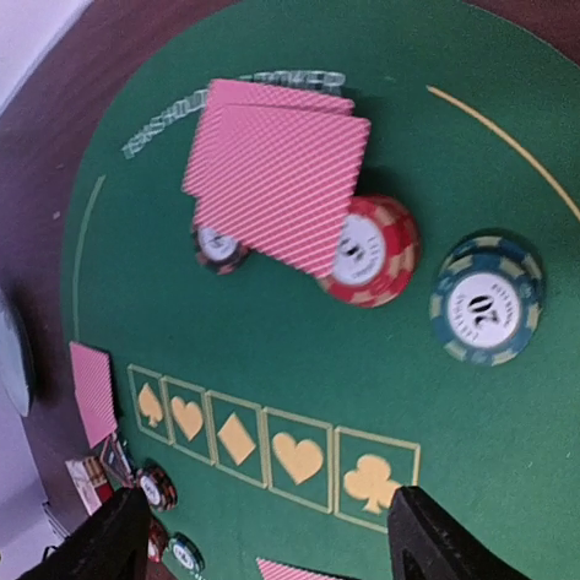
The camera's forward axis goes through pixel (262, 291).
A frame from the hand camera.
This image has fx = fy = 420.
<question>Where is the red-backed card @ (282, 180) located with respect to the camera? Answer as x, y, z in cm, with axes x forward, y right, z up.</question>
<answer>[17.6, 0.9, 4.8]</answer>
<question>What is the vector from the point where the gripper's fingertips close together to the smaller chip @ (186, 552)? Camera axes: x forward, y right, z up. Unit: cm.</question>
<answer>[21.1, -6.6, -16.8]</answer>
